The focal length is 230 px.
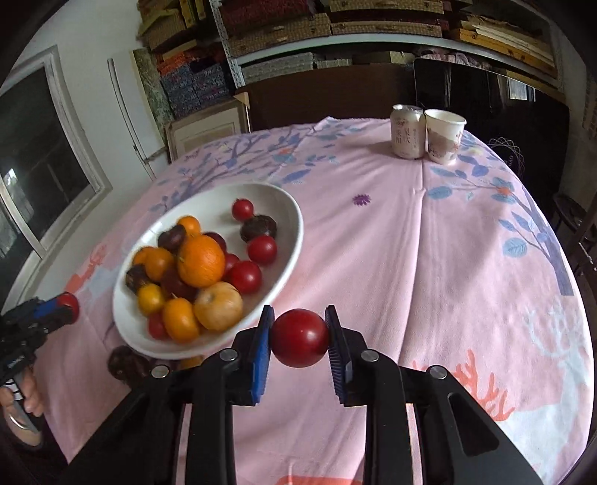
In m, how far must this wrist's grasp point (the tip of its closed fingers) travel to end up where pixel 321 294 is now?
0.080

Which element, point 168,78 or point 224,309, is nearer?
point 224,309

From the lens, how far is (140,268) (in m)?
0.221

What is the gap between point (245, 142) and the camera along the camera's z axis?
552 mm

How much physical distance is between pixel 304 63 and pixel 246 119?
1.431ft

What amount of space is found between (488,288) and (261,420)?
225 mm

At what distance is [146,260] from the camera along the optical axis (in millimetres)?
214

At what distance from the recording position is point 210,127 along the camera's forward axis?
1.135 m

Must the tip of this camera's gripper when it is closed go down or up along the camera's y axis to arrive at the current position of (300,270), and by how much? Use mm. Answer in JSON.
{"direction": "up", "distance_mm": 21}

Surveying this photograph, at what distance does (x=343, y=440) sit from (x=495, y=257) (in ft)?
0.724

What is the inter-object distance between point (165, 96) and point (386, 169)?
1688 millimetres

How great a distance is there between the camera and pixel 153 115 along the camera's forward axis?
1114mm

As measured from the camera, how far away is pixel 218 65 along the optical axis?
0.958 m

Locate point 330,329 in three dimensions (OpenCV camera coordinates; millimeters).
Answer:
(14, 35, 104)

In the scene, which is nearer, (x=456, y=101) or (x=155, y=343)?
(x=155, y=343)

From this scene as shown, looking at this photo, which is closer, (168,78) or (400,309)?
(400,309)

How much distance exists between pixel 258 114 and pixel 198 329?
1.231 meters

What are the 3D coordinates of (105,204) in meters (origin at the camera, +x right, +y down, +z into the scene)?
(-1.142, -0.294, 0.960)

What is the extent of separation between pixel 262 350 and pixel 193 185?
18.20 inches

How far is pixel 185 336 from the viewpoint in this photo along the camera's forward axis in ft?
0.560

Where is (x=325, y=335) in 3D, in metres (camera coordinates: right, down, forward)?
(0.012, 0.038, 0.102)

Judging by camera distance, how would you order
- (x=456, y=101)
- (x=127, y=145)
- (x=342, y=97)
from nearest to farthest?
(x=456, y=101) < (x=342, y=97) < (x=127, y=145)

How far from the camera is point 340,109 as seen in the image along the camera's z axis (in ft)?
3.152

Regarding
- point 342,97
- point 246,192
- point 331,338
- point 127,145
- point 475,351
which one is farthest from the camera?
point 127,145

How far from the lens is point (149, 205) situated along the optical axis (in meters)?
0.435

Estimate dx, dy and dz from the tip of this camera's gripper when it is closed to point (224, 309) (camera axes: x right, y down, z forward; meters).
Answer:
(-0.062, 0.007, 0.044)

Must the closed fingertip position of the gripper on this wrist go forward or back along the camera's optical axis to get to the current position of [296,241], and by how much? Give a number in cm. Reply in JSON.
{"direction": "forward", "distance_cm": 7.6}
